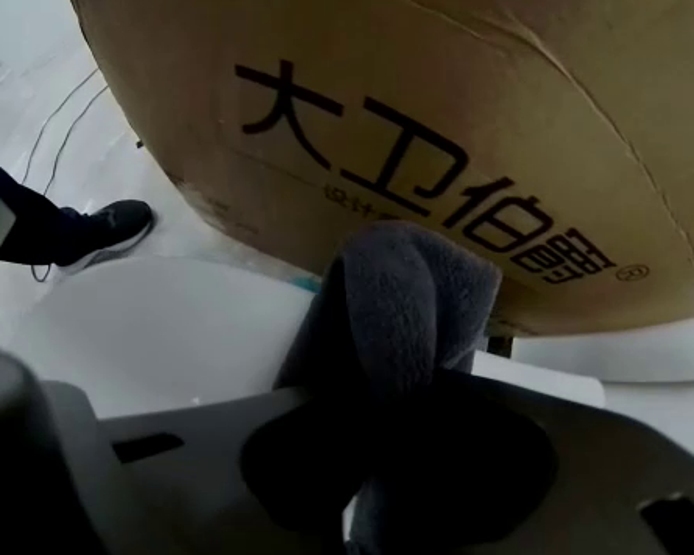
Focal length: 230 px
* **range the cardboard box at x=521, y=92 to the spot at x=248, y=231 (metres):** 0.42
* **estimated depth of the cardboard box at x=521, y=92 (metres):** 0.07
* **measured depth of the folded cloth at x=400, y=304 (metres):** 0.09
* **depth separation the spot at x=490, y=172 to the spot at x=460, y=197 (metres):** 0.03
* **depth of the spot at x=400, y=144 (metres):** 0.13
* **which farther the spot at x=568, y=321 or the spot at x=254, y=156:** spot at x=568, y=321
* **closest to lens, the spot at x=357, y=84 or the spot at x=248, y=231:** spot at x=357, y=84
